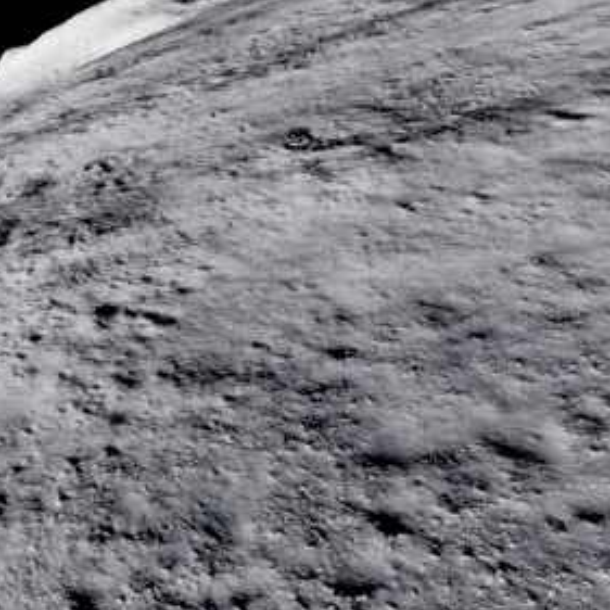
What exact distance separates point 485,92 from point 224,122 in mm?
11293

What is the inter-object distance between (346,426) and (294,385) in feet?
5.28

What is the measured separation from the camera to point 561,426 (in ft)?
29.9

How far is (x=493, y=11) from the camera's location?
29.8 meters

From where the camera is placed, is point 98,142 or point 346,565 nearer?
point 346,565

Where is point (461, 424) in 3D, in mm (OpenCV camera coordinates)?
(2152, 1700, 9628)

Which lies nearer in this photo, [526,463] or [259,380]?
[526,463]

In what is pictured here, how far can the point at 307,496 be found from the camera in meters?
9.15

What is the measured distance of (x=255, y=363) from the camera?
12503mm

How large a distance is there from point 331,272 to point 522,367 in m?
5.38

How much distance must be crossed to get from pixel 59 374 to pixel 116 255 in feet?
19.9

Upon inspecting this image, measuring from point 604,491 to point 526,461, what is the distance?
1007 mm

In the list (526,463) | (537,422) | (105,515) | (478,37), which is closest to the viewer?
(526,463)

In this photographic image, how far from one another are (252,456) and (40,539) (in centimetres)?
347

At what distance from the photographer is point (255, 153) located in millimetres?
24085

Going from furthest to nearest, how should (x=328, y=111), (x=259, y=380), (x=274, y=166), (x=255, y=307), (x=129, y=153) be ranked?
1. (x=129, y=153)
2. (x=328, y=111)
3. (x=274, y=166)
4. (x=255, y=307)
5. (x=259, y=380)

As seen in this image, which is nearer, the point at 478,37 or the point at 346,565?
the point at 346,565

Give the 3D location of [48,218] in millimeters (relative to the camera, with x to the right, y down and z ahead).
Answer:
(-9468, -3029, 25994)

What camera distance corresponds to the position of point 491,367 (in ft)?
34.7

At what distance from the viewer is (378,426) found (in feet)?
33.0

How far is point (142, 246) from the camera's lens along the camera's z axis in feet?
64.6

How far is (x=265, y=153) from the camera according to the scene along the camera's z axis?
932 inches

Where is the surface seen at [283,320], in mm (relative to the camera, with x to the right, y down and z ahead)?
(-449, 370, 13620)
